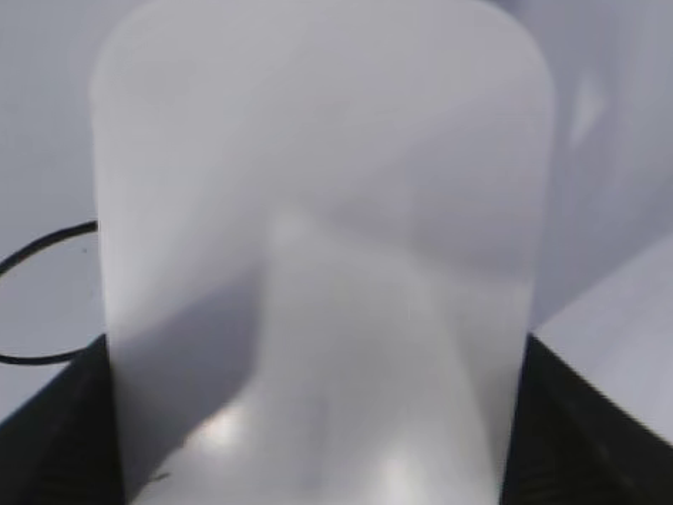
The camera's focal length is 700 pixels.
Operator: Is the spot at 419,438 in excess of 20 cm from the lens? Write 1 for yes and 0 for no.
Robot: 0
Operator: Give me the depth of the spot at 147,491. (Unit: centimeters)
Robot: 10.8 cm.
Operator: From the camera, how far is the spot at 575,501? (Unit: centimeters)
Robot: 8.7 cm.
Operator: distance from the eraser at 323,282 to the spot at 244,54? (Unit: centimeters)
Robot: 3.2 cm.
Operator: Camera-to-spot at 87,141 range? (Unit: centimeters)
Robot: 12.7 cm.
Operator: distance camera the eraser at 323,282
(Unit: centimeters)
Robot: 9.7 cm.
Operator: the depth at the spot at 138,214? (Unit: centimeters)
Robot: 9.2 cm.
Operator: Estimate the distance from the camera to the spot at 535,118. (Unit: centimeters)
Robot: 9.1 cm.
